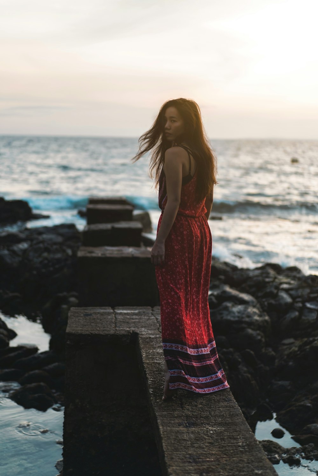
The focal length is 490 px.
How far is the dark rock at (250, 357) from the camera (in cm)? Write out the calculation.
Opposite edges: (245, 349), (254, 368)
Real size ≈ 22.6 cm
Size in pixels = √((254 - 245)² + (368 - 349)²) = 21 px
Distance from the camera = focal length × real size / size in pixels = 490 × 22.6 / 21 = 527.3 cm
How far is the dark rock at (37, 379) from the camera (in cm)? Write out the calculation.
Opposite edges: (19, 380), (52, 380)
Real size ≈ 32.9 cm
Size in pixels = 52 - 19 = 33 px
Distance from the camera = focal length × real size / size in pixels = 490 × 32.9 / 33 = 488.5 cm
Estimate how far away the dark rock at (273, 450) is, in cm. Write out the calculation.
Opposite edges: (258, 441), (281, 457)
Real size ≈ 22.8 cm
Size in pixels = √((281 - 258)² + (457 - 441)²) = 28 px
Distance from the camera = focal length × real size / size in pixels = 490 × 22.8 / 28 = 399.0 cm
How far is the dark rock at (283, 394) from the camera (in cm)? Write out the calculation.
Opposite edges: (277, 380), (277, 411)
Real size ≈ 31.0 cm
Size in pixels = 411 - 380 = 31 px
Distance from the camera = focal length × real size / size in pixels = 490 × 31.0 / 31 = 490.0 cm
